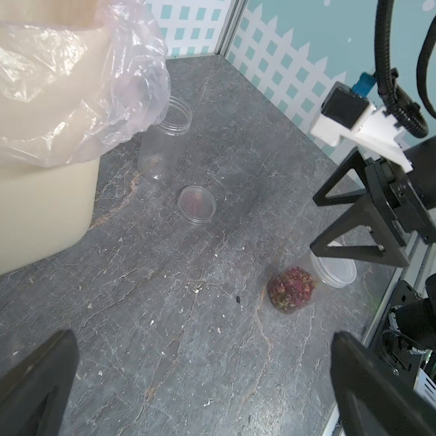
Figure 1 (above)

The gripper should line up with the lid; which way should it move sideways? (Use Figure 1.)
Right

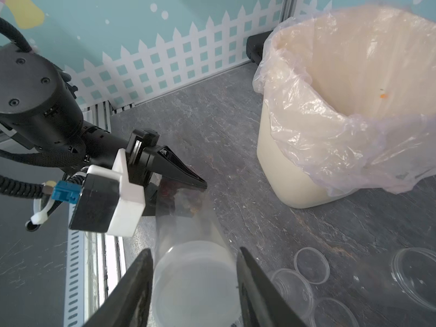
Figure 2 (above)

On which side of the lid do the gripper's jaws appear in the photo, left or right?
Left

